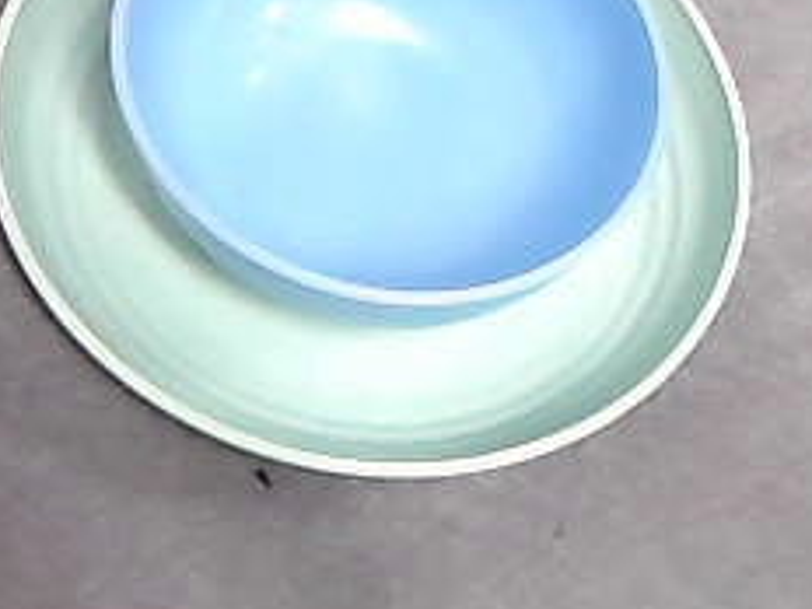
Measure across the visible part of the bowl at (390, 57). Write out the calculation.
True size ≈ 14.1 cm
Edges: (113, 77), (659, 77)
Apparent size = 659 - 113 = 546 px
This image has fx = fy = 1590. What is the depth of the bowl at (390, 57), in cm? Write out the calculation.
Depth = focal length × true size / apparent size = 1590 × 14.1 / 546 = 41.1 cm
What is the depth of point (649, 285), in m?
0.420
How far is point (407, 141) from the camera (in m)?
0.434
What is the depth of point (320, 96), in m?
0.434
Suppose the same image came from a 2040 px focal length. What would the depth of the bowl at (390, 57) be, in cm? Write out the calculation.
Depth = focal length × true size / apparent size = 2040 × 14.1 / 546 = 52.7 cm
